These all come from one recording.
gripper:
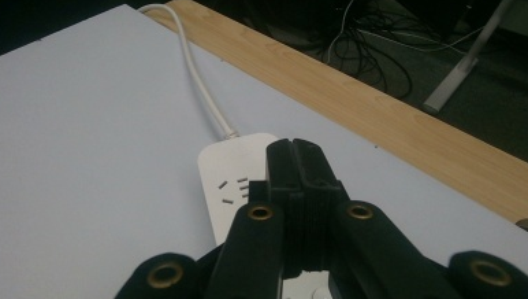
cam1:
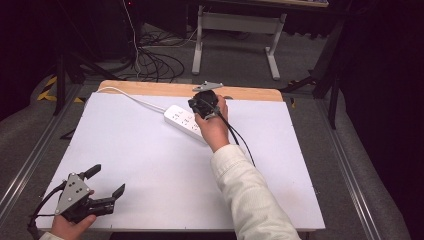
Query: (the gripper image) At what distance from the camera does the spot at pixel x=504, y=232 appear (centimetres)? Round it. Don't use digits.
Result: twenty-three centimetres
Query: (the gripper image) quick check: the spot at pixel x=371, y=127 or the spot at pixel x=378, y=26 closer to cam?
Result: the spot at pixel x=371, y=127
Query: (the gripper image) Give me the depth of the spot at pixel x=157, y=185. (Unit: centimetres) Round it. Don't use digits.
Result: twenty-five centimetres
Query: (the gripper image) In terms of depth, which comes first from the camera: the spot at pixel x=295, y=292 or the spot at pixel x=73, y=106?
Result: the spot at pixel x=295, y=292
